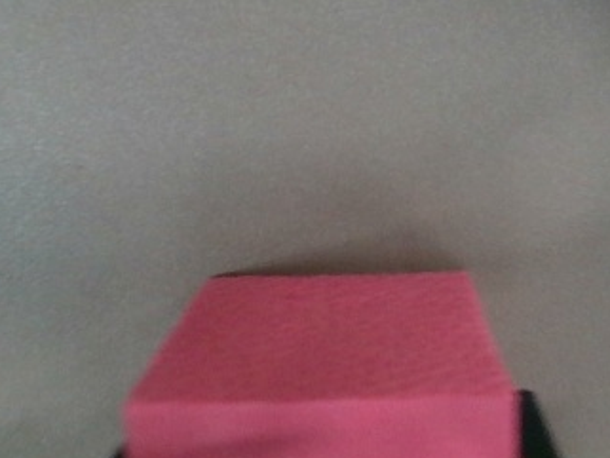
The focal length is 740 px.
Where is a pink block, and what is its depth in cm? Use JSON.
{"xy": [324, 434], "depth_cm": 11.0}
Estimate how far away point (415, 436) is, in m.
0.111
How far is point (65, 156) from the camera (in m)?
0.161
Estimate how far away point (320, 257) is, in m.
0.167
